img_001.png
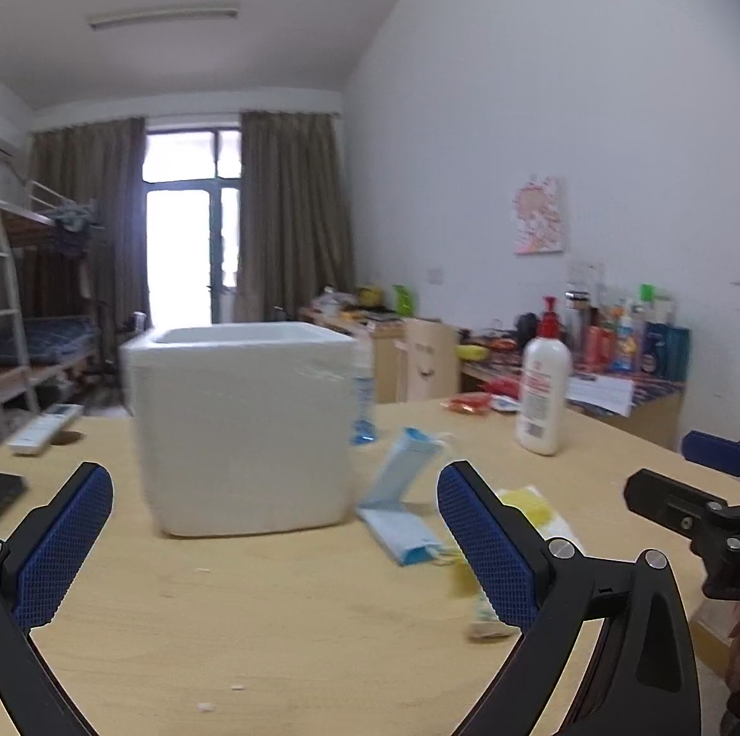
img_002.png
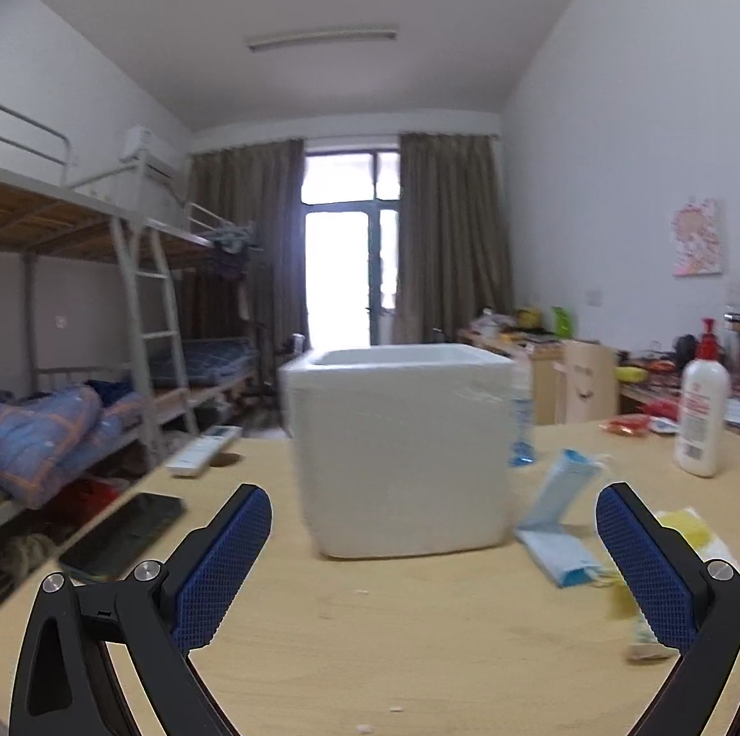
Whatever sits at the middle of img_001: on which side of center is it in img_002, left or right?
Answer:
right
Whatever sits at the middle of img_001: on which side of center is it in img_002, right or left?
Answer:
right
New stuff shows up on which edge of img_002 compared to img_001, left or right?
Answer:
left
